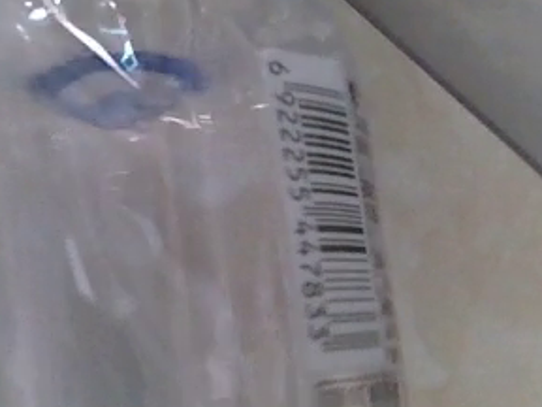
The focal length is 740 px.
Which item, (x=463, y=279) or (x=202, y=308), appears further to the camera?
(x=463, y=279)

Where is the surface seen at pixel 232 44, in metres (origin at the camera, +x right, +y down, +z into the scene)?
(-0.007, -0.028, 0.133)

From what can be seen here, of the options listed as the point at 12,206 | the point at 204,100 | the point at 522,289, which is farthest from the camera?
the point at 522,289

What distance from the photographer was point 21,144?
0.358 ft

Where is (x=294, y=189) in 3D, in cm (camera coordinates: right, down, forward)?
(0.4, -0.2, 13.1)

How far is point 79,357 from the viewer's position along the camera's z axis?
0.110 metres

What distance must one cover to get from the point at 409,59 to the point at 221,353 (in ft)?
0.238

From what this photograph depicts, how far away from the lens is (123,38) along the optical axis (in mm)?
122

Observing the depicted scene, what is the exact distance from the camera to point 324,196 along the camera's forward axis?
134 millimetres

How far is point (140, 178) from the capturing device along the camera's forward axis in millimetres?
120

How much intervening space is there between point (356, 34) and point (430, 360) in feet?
0.206

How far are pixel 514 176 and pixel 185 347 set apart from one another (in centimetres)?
8.0

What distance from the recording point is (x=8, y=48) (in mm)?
111

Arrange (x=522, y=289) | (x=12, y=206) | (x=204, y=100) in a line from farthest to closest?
(x=522, y=289)
(x=204, y=100)
(x=12, y=206)

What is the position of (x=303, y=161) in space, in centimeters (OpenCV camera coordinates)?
(0.5, -0.7, 13.4)

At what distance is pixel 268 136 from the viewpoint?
0.132 m

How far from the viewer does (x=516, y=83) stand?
6.31 inches

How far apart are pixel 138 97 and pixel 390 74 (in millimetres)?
53

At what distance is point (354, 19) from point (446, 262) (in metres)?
0.050

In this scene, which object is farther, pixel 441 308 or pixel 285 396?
pixel 441 308

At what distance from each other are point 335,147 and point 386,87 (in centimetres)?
1.9

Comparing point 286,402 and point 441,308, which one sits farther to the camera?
point 441,308

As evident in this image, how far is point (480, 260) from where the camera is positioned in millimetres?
148
